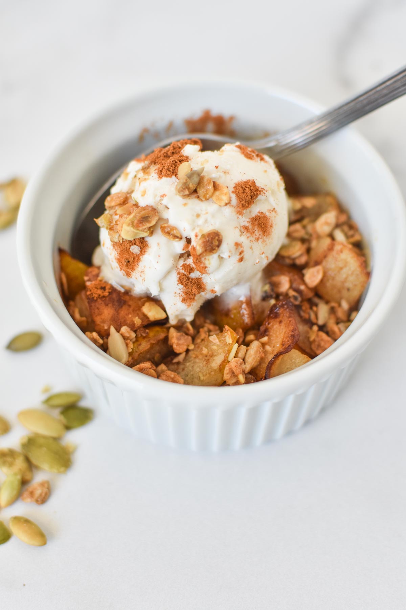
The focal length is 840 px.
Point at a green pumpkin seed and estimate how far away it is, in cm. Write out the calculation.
Pixel: (46, 453)
Edges: (21, 439), (69, 465)
Size in pixels = sqrt((69 - 21)^2 + (465 - 439)^2) = 55 px
True size: about 1.4 cm
Distance = focal length * true size / size in pixels = 840 * 1.4 / 55 = 21.4 cm
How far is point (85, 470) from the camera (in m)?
0.218
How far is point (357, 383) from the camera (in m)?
0.232
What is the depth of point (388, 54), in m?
0.289
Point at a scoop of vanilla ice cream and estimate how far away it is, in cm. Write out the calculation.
Pixel: (195, 226)
Edges: (105, 277), (280, 177)
Size in pixels = sqrt((280 - 105)^2 + (277 - 177)^2) = 202 px
True size: about 4.9 cm
Distance = focal length * true size / size in pixels = 840 * 4.9 / 202 = 20.4 cm
